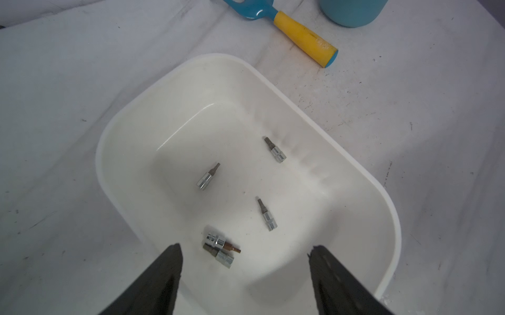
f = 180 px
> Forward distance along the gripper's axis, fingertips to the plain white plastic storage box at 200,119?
Close to 157 mm.
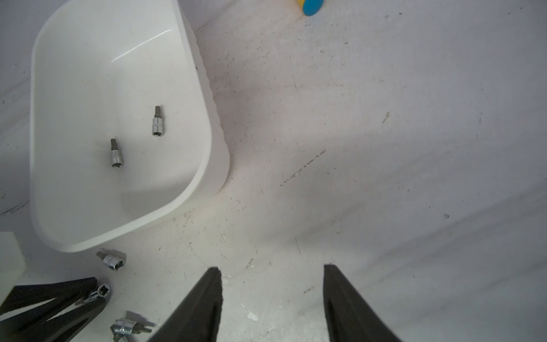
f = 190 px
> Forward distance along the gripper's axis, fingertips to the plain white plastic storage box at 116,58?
Close to 225 mm.
